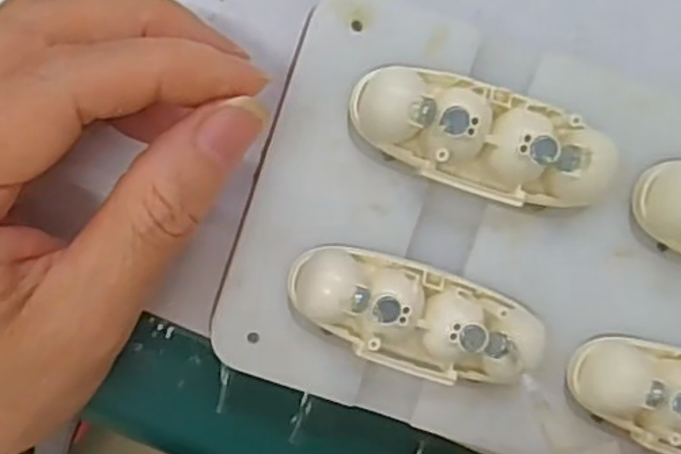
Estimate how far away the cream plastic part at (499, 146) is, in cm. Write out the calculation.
Endpoints: (352, 93), (613, 182)
True size ≈ 6.6 cm
Size in the image = sqrt((613 - 352)^2 + (182 - 93)^2) = 276 px
Focal length ≈ 800 px
Depth = focal length * true size / size in the image = 800 * 6.6 / 276 = 19.1 cm
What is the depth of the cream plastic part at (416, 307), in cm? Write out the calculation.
Endpoints: (288, 278), (540, 362)
True size ≈ 6.5 cm
Size in the image = sqrt((540 - 288)^2 + (362 - 278)^2) = 266 px
Depth = focal length * true size / size in the image = 800 * 6.5 / 266 = 19.5 cm
